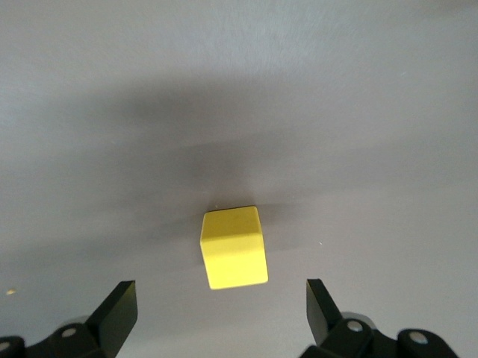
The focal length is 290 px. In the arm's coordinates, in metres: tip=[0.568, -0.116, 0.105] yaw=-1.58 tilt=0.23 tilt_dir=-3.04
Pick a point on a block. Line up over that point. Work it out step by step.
Block: at (233, 247)
Going straight down, the gripper lands at: (224, 202)
Error right in the picture ≈ 0.007 m
Error up in the picture ≈ -0.017 m
Picture right, in the arm's axes = (cos(yaw), sin(yaw)) = (cos(-1.58), sin(-1.58)) = (-0.009, -1.000)
Picture up, in the arm's axes = (-sin(yaw), cos(yaw)) = (1.000, -0.009)
Move = error right × picture right + error up × picture up = 0.007 × (-0.009, -1.000) + (-0.017) × (1.000, -0.009) = (-0.017, -0.007) m
Target = tip + move = (0.568, -0.116) + (-0.017, -0.007) = (0.551, -0.123) m
Distance to move = √((-0.017)² + (-0.007)²) = 0.018 m
Lined up before the move (within 0.02 m)? 0.018 < 0.02, so yes
